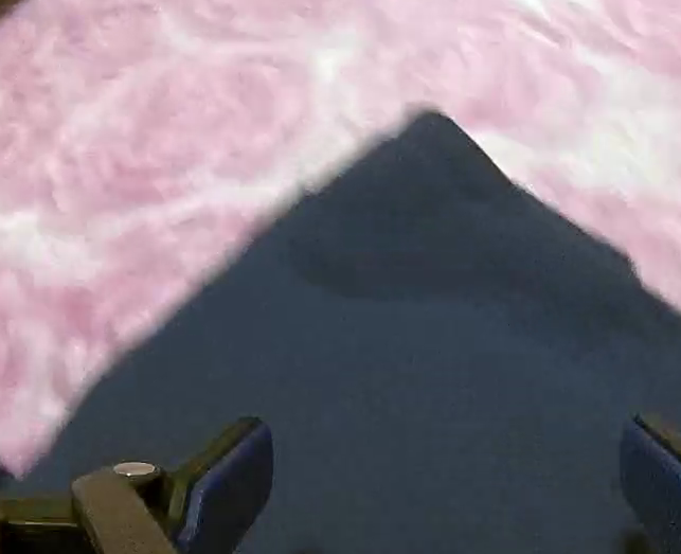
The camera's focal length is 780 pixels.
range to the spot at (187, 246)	34.9 centimeters
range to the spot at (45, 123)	42.9 centimeters
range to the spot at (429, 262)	30.4 centimeters
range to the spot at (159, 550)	7.8 centimeters
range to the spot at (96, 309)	34.2 centimeters
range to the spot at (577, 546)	18.6 centimeters
